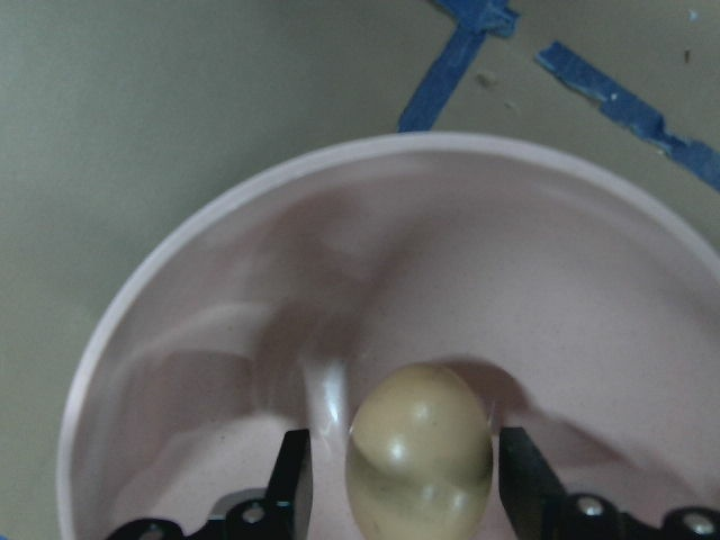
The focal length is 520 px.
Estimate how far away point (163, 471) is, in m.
0.133
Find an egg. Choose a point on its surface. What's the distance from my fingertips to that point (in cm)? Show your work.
Where the fingertips would meet: pixel (403, 458), depth ≈ 16.0 cm
Egg: pixel (419, 464), depth ≈ 14.3 cm
Ahead = object depth - fingertip depth = 14.3 - 16.0 = -1.7 cm
Right of the fingertips ≈ 0.3 cm
Down from the fingertips ≈ -0.5 cm
Straight-line distance = √(ahead² + right² + down²) = √((-1.7)² + 0.3² + (-0.5)²) = 1.8 cm
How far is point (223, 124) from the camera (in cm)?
15.8
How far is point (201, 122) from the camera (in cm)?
15.7
